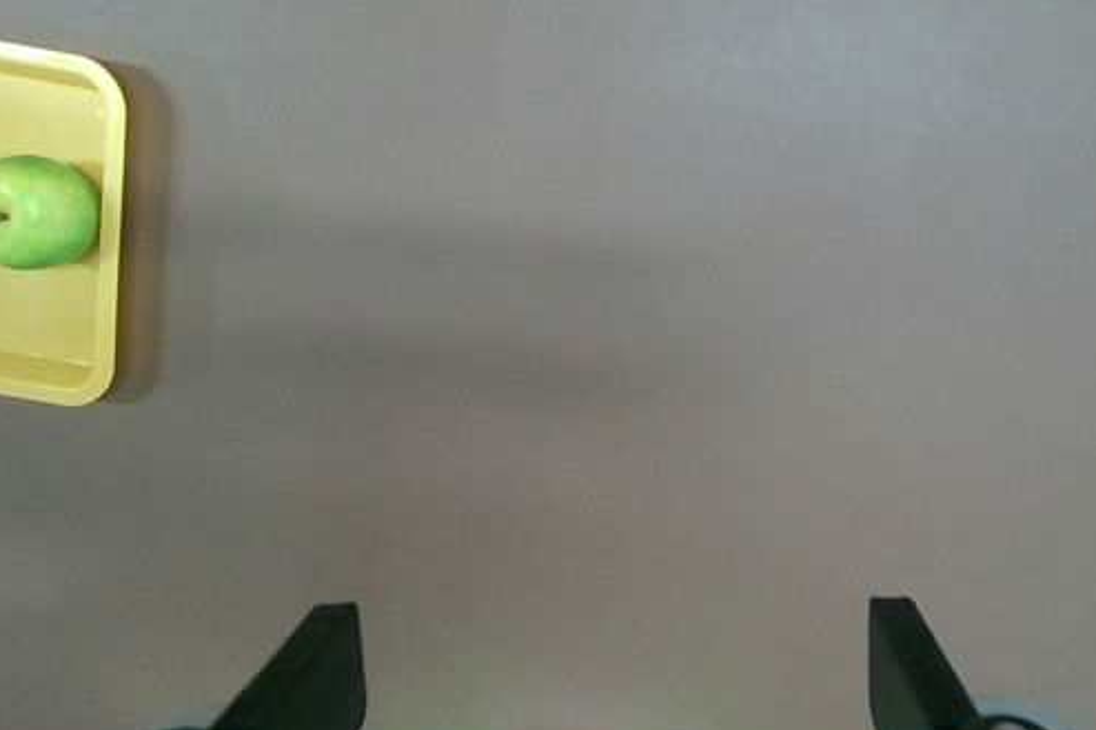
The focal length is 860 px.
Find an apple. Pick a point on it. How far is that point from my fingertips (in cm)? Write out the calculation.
Where the fingertips would meet: at (616, 615), depth ≈ 16.4 cm
Apple: at (29, 209), depth ≈ 58.4 cm
Ahead = object depth - fingertip depth = 58.4 - 16.4 = 42.0 cm
Right of the fingertips ≈ -43.1 cm
Down from the fingertips ≈ -12.4 cm
Total distance = √(ahead² + right² + down²) = √(42.0² + (-43.1)² + (-12.4)²) = 61.4 cm
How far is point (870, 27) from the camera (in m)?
0.61
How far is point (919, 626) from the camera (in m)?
0.14
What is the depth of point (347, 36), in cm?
62.3
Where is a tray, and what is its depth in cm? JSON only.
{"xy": [49, 356], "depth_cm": 67.5}
